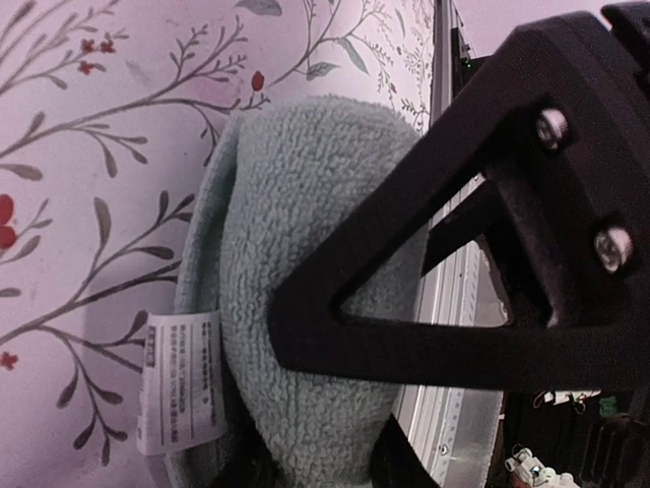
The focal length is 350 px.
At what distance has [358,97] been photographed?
0.163 m

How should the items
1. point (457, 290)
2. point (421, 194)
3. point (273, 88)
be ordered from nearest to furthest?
point (421, 194)
point (273, 88)
point (457, 290)

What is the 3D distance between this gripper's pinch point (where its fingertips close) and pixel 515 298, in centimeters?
7.2

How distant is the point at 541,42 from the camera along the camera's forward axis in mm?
43

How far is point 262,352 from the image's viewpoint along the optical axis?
0.068 m

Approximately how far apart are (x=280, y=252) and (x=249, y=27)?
0.287 feet

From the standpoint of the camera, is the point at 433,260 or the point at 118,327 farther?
the point at 433,260

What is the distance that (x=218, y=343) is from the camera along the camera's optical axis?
0.078 m

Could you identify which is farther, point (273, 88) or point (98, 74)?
point (273, 88)

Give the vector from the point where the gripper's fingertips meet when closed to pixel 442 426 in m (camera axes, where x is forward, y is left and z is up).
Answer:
(0.152, -0.099, -0.102)

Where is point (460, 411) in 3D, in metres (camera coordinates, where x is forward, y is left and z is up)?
(0.292, -0.136, -0.168)

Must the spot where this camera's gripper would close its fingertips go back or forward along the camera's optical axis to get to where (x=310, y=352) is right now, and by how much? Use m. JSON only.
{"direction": "back", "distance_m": 0.032}

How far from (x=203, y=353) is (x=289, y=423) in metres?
0.026

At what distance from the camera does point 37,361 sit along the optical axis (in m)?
0.052

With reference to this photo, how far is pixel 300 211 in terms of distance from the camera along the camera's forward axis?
69 millimetres

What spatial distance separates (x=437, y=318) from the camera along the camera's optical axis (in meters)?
0.236

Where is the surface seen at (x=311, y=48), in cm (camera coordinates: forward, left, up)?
(13.4, 0.5, 8.2)

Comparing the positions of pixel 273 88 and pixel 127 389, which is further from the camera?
pixel 273 88

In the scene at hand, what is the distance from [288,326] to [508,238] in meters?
0.085

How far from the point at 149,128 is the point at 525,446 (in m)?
1.084

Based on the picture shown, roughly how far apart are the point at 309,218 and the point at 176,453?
6.9cm

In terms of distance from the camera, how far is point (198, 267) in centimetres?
8.0

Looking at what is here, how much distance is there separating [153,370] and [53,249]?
3.4cm

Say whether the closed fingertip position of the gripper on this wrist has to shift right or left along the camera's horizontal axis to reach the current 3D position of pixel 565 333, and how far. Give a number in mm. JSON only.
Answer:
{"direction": "right", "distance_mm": 35}

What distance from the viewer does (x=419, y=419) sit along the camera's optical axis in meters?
0.212

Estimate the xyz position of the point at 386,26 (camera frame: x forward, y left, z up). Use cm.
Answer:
(20.4, -4.4, 14.5)

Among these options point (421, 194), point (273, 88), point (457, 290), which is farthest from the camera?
point (457, 290)
